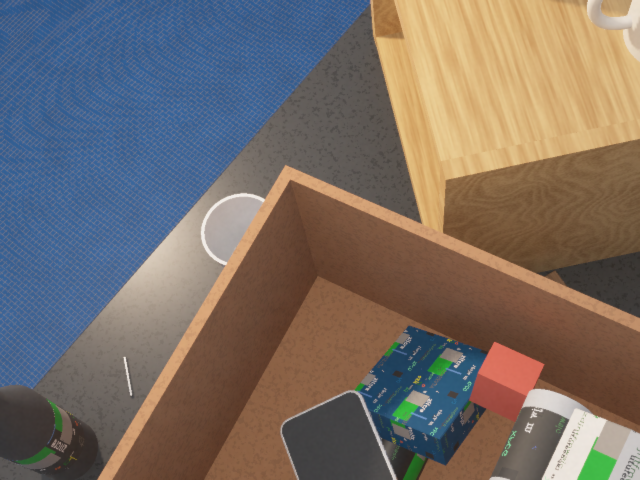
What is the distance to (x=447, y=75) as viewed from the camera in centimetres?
72.5

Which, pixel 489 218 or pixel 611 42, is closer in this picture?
pixel 611 42

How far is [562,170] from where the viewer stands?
2.332 ft

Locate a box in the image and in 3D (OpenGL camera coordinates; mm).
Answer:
(424, 393), at (88, -129, -764)

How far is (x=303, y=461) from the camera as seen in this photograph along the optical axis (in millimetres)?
762

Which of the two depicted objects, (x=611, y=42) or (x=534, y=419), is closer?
(x=534, y=419)

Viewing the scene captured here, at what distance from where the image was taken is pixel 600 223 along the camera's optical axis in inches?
32.52

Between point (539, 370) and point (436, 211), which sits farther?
point (436, 211)

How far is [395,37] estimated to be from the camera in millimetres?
1024

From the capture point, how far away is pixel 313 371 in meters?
0.895

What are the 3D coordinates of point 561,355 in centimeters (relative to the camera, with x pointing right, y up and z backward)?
(20.7, -9.9, -78.2)

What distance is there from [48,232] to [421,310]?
117.1 cm

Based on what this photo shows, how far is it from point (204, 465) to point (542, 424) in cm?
33.4

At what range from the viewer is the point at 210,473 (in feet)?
2.839

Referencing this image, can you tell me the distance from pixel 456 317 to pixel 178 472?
0.925 ft

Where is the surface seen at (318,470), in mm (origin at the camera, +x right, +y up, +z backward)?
(-1, -191, -756)

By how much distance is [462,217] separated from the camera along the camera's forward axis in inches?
29.81

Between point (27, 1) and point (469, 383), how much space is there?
167.6cm
